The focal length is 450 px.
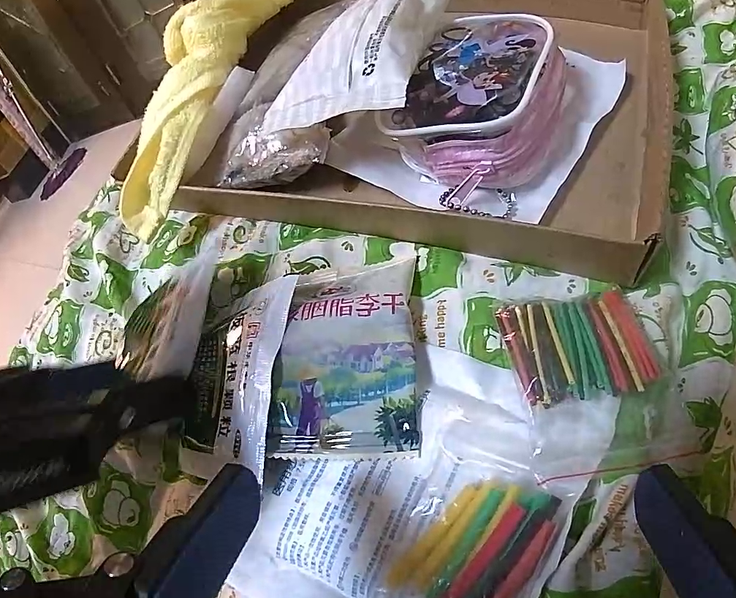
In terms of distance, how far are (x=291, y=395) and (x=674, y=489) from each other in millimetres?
124

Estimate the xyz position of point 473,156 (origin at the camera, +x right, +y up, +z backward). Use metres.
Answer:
(0.039, 0.055, -0.163)

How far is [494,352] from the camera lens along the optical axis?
15.5 cm

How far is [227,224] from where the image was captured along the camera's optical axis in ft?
0.78

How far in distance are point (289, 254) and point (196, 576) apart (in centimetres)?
15.9

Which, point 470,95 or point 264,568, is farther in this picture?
point 470,95

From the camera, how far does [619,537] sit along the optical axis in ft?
0.34

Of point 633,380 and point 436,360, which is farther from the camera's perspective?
point 436,360

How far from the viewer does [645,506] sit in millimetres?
81

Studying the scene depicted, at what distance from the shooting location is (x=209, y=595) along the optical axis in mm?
73

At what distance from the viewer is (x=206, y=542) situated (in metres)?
0.08

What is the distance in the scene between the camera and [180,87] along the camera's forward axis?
0.23 metres

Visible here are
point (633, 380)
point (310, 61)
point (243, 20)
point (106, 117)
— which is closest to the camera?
point (633, 380)

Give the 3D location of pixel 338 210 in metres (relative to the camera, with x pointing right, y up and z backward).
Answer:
(-0.013, 0.037, -0.185)

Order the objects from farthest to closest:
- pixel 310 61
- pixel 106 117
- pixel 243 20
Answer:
pixel 106 117, pixel 243 20, pixel 310 61

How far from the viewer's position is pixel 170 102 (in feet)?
0.73

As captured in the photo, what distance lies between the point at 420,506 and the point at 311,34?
0.909ft

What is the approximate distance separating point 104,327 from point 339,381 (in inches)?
6.35

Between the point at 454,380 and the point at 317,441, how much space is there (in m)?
0.05

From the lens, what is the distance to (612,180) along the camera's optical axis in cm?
17.3

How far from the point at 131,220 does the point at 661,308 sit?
254 mm

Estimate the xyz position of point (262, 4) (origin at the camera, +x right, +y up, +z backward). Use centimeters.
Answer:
(-8.0, 19.9, -25.3)
